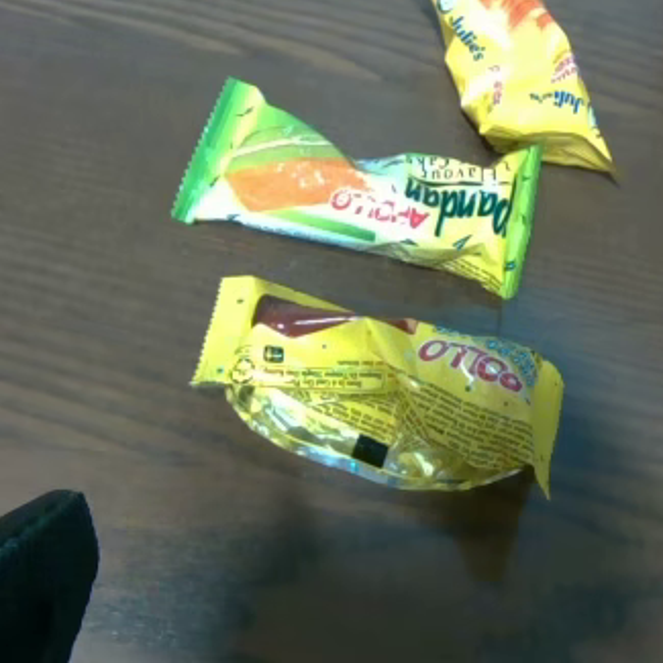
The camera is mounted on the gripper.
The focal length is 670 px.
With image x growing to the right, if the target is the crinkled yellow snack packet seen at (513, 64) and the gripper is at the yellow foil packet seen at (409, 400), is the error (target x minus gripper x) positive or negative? positive
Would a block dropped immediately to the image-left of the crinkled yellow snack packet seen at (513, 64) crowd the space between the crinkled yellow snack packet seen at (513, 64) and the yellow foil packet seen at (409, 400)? yes
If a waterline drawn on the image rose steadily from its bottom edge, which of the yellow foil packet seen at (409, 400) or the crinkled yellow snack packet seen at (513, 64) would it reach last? the crinkled yellow snack packet
